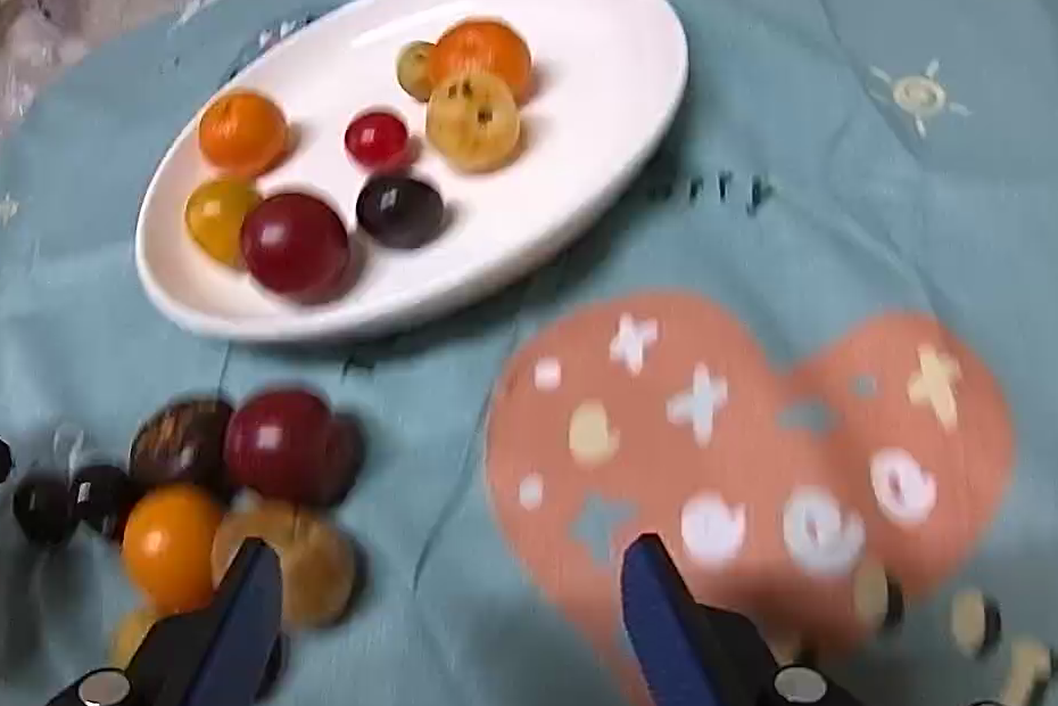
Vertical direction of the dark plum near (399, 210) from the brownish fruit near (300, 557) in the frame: up
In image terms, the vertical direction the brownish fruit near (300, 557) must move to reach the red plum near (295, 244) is up.
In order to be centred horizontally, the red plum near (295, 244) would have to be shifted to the right.
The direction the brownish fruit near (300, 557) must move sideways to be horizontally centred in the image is right.
